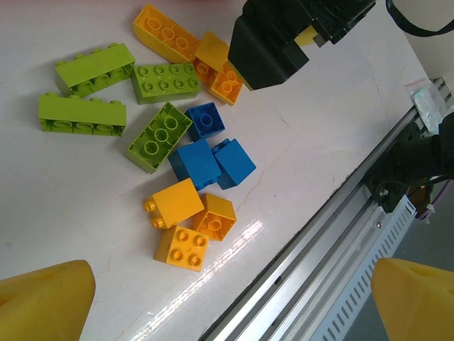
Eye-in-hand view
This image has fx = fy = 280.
Facing the same way as the lens, would the long green lego at (82, 76) be off to your left or right? left
If you guide a person facing the camera toward the long green lego at (82, 76) by clock directions, with 12 straight ahead, is it closer to 3 o'clock or 9 o'clock? 3 o'clock
Which way should the wrist shift in the image, left or right, to go from hovering above the green brick at (72, 114) to hovering above the small blue brick at (206, 116)? right
Moving a pointer rightward across the image, is the small blue brick at (206, 116) reached after the green brick at (72, 114)? yes
